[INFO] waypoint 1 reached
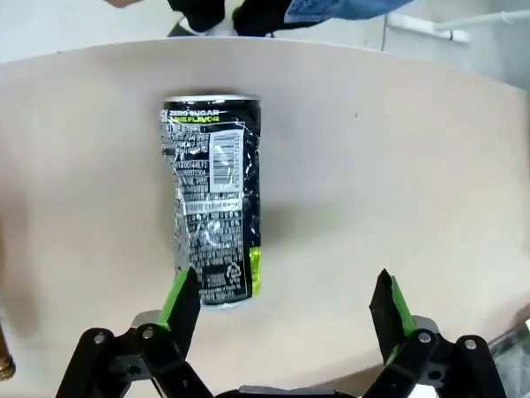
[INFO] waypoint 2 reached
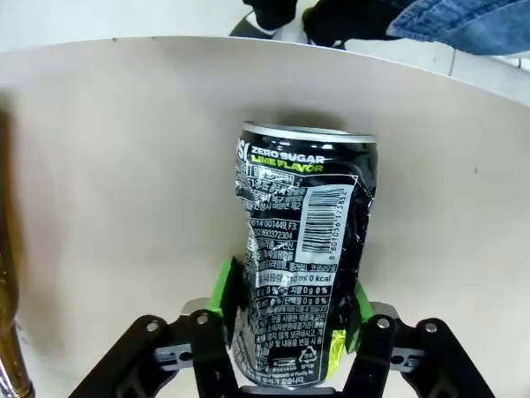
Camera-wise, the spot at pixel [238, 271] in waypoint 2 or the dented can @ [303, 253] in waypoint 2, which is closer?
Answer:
dented can @ [303, 253] in waypoint 2
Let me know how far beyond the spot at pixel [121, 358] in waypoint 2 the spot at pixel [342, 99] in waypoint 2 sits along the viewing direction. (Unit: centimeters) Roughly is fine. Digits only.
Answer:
5
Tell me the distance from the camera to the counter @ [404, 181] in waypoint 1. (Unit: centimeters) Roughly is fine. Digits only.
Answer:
23
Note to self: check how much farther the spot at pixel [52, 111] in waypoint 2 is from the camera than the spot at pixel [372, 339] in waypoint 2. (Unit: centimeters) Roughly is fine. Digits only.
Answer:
3
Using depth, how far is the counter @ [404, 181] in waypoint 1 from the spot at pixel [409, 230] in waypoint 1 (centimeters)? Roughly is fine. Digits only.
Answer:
4
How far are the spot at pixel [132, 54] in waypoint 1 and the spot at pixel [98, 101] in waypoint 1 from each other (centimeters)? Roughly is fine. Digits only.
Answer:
3
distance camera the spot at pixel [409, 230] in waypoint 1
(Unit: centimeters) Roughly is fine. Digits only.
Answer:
24
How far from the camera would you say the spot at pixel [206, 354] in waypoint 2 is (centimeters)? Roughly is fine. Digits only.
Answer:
9
